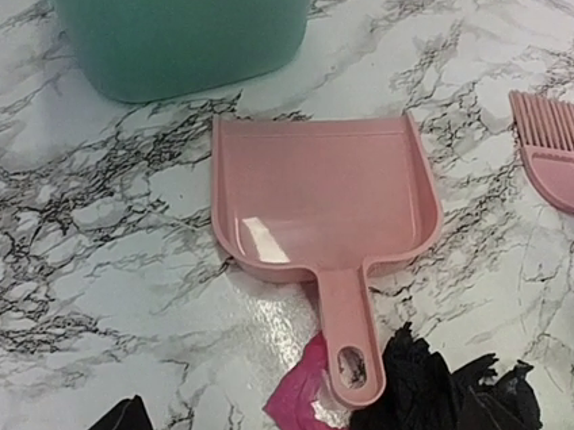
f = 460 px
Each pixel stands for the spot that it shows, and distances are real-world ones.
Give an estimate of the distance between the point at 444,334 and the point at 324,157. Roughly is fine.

6 inches

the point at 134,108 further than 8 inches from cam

yes

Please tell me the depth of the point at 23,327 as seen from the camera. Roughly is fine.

10 inches

